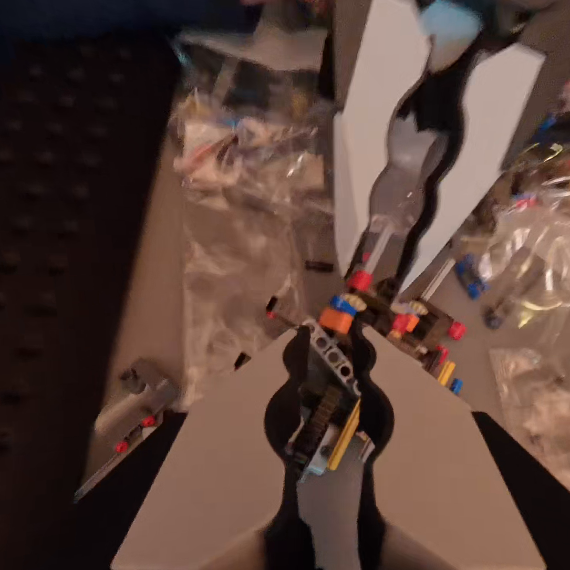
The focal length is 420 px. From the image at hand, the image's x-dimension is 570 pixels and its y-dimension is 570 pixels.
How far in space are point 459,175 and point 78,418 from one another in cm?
19.9

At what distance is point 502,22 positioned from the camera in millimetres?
170

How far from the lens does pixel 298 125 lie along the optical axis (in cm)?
29.6

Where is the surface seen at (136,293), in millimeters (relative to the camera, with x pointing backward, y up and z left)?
(-244, -8, 78)

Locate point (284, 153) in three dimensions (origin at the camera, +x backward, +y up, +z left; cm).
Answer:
(-28.3, 7.5, -0.3)

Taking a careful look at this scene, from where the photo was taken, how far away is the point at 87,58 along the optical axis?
1.000ft

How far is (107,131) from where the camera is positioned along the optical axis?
0.275 m

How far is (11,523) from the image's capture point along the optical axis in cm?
16.6

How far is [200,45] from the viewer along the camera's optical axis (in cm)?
31.9

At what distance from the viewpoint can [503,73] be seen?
0.568 ft

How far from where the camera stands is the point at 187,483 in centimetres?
7.3

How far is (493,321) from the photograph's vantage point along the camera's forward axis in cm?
22.7

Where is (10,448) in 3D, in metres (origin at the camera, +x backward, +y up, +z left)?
(-0.181, -0.071, 0.114)
